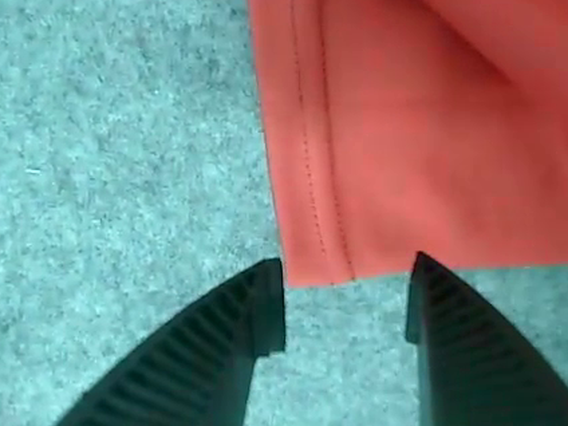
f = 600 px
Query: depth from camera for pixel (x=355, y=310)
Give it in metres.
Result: I'd say 0.185 metres.
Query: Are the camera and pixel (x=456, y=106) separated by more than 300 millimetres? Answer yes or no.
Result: No
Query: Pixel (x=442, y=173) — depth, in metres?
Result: 0.163 metres.
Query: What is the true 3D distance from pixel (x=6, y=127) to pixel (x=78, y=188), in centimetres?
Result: Roughly 2.5 centimetres.
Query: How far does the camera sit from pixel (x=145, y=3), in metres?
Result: Roughly 0.153 metres from the viewpoint.
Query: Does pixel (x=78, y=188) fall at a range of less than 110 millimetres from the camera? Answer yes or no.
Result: No
